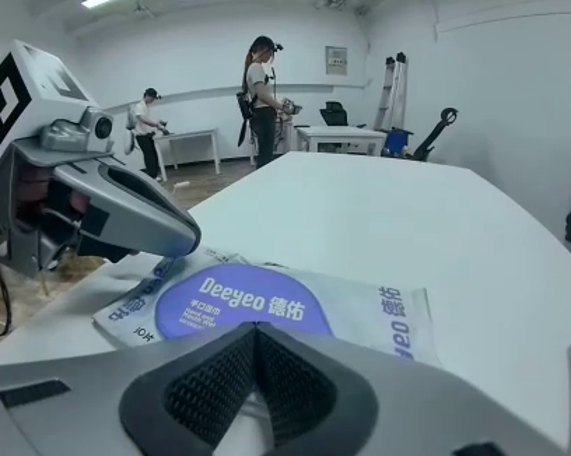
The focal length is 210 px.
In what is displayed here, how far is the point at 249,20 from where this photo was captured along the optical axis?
9.221ft

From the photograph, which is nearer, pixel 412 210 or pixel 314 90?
pixel 412 210

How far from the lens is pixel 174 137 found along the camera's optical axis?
2.845 metres

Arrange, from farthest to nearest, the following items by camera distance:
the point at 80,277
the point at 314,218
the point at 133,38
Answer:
the point at 133,38
the point at 80,277
the point at 314,218

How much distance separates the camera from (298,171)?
0.506 metres

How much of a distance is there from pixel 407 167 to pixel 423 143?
202.9 centimetres

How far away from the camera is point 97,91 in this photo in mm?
2709

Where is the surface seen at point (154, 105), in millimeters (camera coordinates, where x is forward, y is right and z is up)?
(3234, -2483, 2382)

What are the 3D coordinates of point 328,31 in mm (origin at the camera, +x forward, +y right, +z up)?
(3159, 948, 3754)

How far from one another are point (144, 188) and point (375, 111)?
4.642 meters

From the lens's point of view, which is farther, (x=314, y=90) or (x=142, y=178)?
(x=314, y=90)

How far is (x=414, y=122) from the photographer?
2908 millimetres

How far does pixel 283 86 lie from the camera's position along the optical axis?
3579 mm

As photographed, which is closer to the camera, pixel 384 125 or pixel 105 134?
pixel 105 134

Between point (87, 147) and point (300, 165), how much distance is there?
49.6cm

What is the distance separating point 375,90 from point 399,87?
2.611 ft

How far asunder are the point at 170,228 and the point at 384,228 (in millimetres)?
253

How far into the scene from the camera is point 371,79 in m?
3.593

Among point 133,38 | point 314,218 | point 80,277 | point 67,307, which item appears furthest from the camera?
point 133,38

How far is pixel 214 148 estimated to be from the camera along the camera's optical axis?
10.744 ft

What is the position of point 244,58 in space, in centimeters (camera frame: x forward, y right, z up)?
(317.0, -67.8, 313.4)

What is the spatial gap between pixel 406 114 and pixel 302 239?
153.05 inches

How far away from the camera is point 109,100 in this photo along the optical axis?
2.881m
